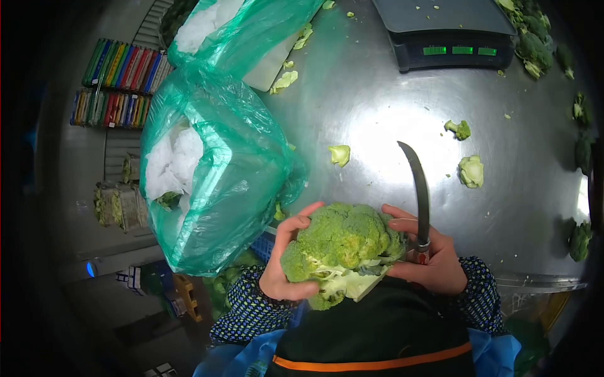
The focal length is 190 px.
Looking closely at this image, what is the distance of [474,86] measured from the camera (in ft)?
0.938

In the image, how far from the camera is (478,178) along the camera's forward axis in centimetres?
28.8

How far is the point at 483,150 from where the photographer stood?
29.7cm

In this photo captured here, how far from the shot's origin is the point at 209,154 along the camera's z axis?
1.097 feet

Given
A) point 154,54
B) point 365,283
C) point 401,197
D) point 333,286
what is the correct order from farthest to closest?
1. point 154,54
2. point 401,197
3. point 333,286
4. point 365,283

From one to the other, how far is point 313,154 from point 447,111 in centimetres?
35.9

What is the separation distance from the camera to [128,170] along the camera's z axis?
2.199 m

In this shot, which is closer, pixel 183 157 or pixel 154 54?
pixel 183 157

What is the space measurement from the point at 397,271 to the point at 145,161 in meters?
0.778

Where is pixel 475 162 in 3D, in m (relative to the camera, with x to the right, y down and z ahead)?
(0.346, -0.050, 0.289)

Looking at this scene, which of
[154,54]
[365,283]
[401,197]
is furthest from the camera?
[154,54]

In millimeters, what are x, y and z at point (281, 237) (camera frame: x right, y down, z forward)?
(-34, 63, 229)

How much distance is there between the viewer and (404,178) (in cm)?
39.2

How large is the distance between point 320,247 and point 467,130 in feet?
1.265

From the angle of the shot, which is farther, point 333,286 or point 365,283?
point 333,286

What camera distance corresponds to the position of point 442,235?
17.3 centimetres

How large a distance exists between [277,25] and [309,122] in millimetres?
308

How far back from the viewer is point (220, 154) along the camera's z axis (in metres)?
0.325

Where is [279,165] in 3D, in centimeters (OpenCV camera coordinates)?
(-7.1, -5.1, 45.6)

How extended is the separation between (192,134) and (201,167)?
0.372ft

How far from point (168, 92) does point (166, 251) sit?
499 millimetres

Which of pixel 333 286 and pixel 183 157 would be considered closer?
pixel 333 286

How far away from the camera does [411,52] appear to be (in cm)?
29.6
